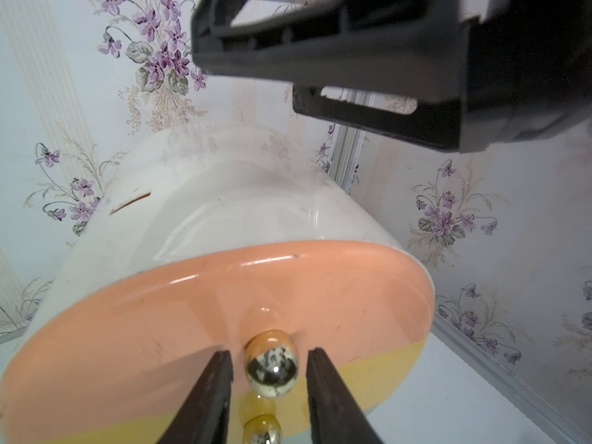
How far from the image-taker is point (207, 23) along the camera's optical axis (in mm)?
72

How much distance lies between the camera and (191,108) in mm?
321

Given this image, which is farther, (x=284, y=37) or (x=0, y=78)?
(x=0, y=78)

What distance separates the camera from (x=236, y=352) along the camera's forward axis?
0.329 feet

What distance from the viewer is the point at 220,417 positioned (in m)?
0.076

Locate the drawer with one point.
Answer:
(220, 215)

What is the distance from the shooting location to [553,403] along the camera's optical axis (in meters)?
0.388

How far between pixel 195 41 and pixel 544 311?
495 mm

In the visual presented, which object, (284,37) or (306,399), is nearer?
(284,37)

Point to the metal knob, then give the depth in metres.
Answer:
(272, 370), 0.094 metres

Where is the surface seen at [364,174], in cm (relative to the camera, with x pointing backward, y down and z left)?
(-52.8, -9.1, -13.7)

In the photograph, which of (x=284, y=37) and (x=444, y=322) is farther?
(x=444, y=322)

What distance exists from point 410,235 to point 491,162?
0.164 m

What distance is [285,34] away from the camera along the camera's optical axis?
0.061 metres

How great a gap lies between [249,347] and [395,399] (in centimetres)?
28.7

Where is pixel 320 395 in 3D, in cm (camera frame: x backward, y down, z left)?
(-7.4, 4.7, -0.7)

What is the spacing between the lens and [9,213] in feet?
0.802

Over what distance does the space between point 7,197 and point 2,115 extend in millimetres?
85

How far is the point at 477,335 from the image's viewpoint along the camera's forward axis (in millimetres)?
444
